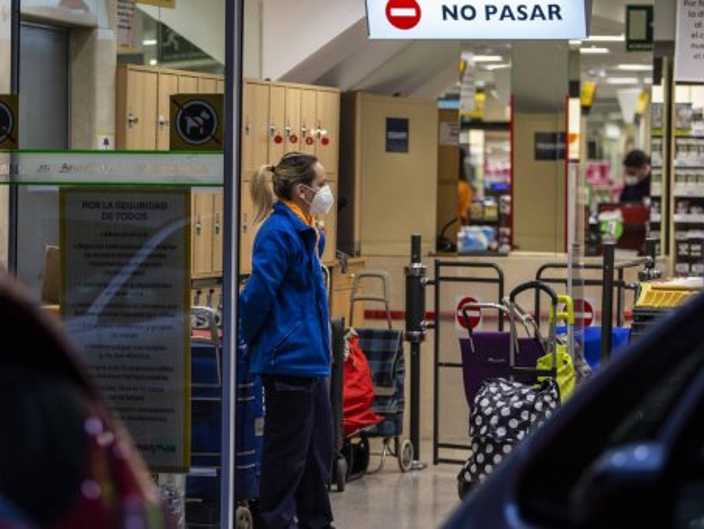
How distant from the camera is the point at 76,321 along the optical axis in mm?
10708

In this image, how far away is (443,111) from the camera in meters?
22.1

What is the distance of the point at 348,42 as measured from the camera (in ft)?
63.8

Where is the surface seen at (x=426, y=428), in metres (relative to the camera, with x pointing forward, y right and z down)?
(17.67, 0.43, 0.95)

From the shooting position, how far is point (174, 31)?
471 inches

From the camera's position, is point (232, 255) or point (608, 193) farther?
point (608, 193)

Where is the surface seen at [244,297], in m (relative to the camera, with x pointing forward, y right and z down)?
(11.39, -0.40, 0.12)

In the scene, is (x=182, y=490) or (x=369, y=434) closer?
(x=182, y=490)

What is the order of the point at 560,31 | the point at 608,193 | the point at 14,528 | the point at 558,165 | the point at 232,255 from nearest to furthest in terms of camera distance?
the point at 14,528, the point at 232,255, the point at 560,31, the point at 558,165, the point at 608,193

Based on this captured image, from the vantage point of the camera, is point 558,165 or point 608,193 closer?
point 558,165

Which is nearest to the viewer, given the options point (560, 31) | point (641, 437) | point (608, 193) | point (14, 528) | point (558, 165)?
point (14, 528)

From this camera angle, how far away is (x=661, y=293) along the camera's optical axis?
39.5 ft

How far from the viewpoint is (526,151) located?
26888mm

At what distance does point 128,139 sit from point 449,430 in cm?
597

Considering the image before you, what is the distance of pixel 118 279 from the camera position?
1061 centimetres

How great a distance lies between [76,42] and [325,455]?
190 centimetres

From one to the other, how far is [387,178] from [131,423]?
33.0 feet

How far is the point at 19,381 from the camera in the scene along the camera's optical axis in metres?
4.13

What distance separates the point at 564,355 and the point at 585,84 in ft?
116

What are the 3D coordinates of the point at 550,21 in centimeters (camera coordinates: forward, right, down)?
(1367, 89, -109)

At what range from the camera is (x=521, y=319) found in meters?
13.9

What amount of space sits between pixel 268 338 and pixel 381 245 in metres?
9.12

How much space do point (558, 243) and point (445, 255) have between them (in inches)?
280
